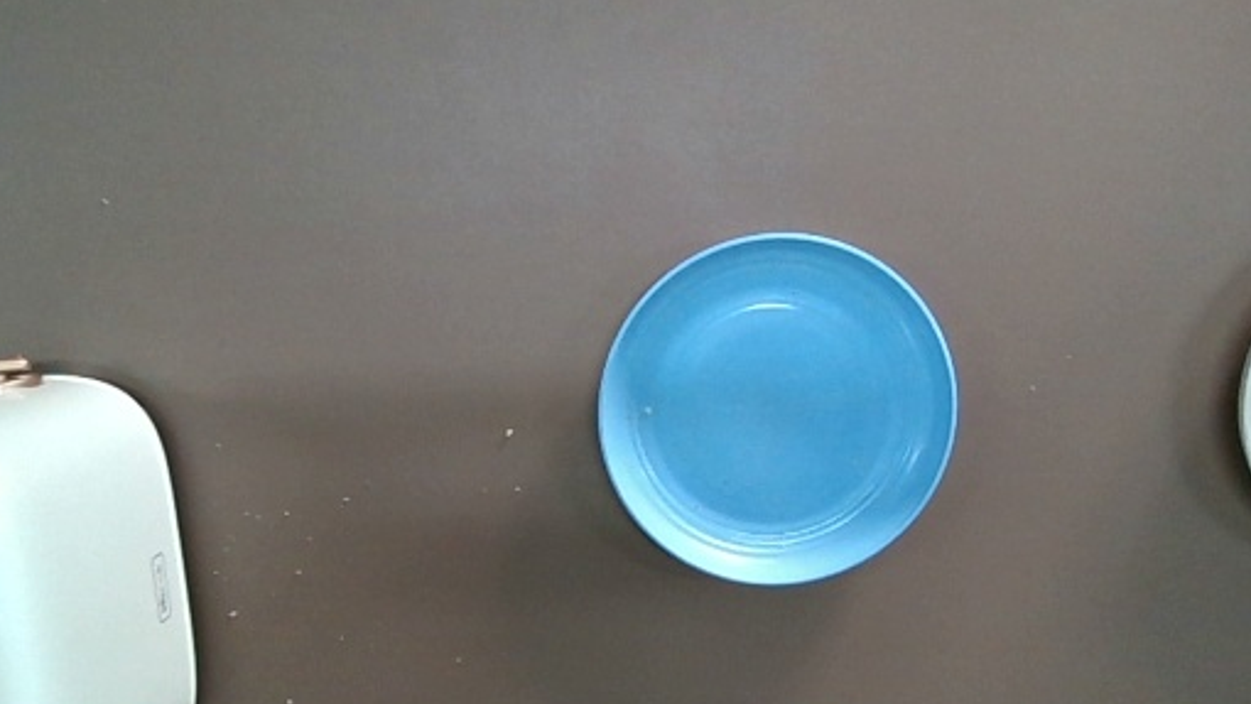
Operator: Should someone behind the camera, looking the same way, grab the toaster with their left or right hand to avoid reaching across their body? Format: JSON
Robot: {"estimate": "left"}
Operator: Moving sideways, through which edge could the toaster leave the frame only after the longer trip: right or left? Format: JSON
Robot: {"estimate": "right"}
